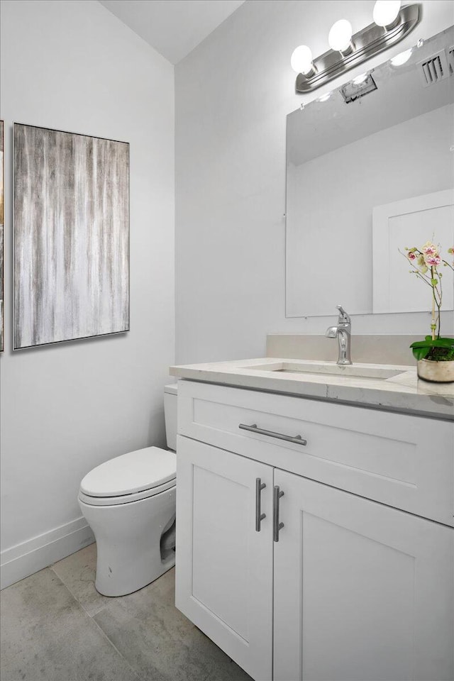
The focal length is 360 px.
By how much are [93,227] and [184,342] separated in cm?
76

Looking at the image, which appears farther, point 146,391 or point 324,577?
point 146,391

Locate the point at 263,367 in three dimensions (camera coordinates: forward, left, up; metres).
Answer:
(1.31, -0.13, -0.10)

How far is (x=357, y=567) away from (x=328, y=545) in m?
0.07

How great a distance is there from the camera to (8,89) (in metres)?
1.48

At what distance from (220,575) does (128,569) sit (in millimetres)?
583

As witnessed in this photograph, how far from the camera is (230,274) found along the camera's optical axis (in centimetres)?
182

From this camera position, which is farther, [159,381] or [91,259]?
[159,381]

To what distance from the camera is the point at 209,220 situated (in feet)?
6.29

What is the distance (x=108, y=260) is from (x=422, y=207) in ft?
4.52

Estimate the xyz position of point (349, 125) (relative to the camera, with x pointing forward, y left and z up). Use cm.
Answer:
(136, -46, 80)

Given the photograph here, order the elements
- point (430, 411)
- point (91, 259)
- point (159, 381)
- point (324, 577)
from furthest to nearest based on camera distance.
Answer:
point (159, 381), point (91, 259), point (324, 577), point (430, 411)

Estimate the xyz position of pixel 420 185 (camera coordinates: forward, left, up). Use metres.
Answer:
(1.19, -0.63, 0.51)

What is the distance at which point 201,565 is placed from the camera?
1.12m

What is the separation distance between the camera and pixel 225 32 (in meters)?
1.82

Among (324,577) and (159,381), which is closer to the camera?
(324,577)

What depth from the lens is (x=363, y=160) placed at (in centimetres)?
132

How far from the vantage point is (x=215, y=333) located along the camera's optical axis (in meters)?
1.91

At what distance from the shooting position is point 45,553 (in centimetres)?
163

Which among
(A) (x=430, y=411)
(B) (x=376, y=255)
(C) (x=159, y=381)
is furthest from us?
(C) (x=159, y=381)

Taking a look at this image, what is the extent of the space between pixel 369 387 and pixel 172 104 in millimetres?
2098

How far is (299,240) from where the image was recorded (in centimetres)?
152

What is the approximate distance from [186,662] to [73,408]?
3.57 ft
